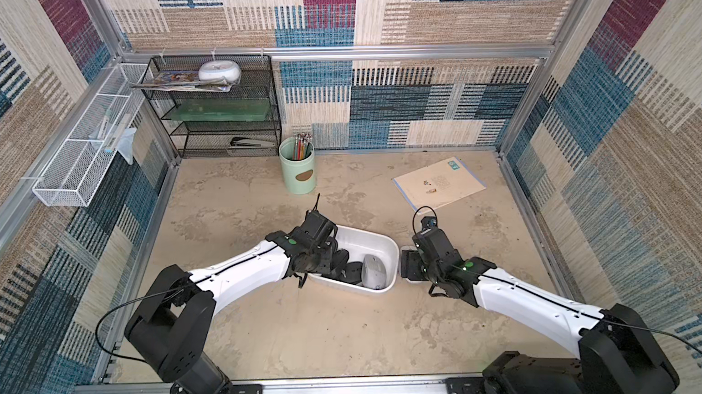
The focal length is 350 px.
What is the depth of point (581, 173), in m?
0.90
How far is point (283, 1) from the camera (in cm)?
85.9
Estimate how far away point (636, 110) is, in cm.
72.8
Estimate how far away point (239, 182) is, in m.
1.15
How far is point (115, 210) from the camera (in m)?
0.94
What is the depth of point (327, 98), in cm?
110.5
